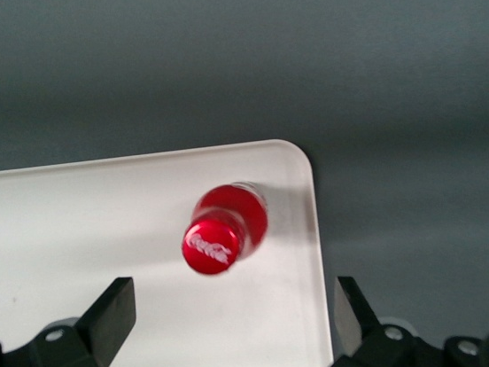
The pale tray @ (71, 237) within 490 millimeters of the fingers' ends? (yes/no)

yes

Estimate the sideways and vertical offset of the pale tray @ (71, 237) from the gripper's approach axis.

left: 174 millimeters, down: 42 millimeters

